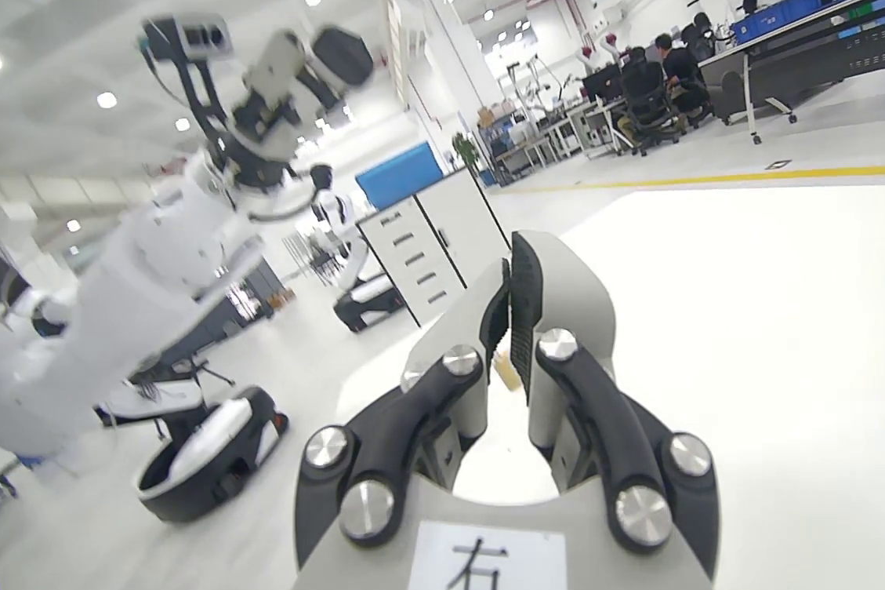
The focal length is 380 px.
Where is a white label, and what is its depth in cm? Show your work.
Pixel: (470, 573)
Endpoints: (412, 566), (566, 582)
Size in the image = √((566 - 412)² + (582 - 566)²) = 155 px
Physical size ≈ 2.6 cm
Distance = focal length · physical size / size in the image = 380 · 2.6 / 155 = 6.4 cm
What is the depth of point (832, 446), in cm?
20.2
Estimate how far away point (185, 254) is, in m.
0.347
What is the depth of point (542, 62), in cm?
669.0
